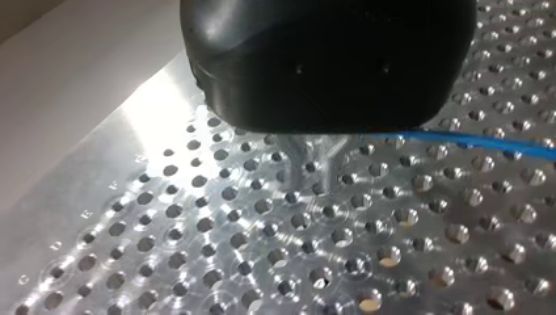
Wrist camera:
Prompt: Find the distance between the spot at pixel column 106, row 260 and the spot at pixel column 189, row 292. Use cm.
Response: around 4.7cm

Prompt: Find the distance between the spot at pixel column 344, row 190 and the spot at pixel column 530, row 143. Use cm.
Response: around 8.5cm

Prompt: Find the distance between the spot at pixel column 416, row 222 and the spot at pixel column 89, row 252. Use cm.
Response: around 14.9cm

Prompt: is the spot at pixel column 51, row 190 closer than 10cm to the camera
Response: no

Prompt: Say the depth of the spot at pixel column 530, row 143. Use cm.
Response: around 17.9cm

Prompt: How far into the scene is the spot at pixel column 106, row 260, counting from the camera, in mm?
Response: around 184mm

